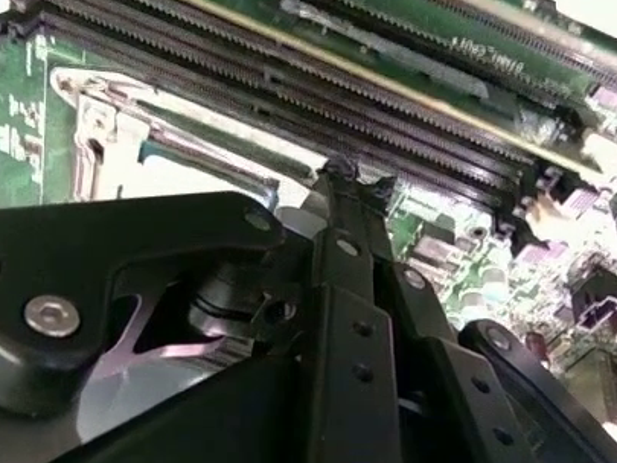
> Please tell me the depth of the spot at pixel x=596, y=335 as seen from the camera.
Roughly 19.8 centimetres from the viewpoint.
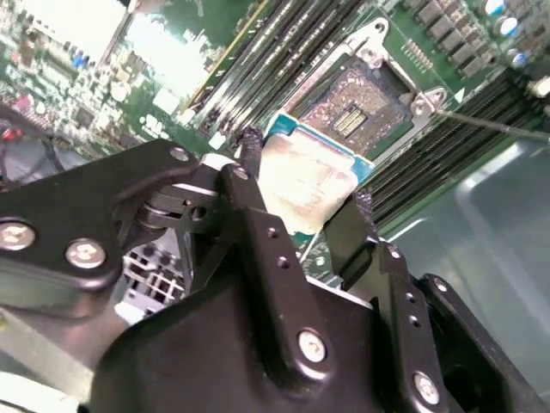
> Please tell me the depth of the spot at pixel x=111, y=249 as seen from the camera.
Roughly 6.4 centimetres from the viewpoint.
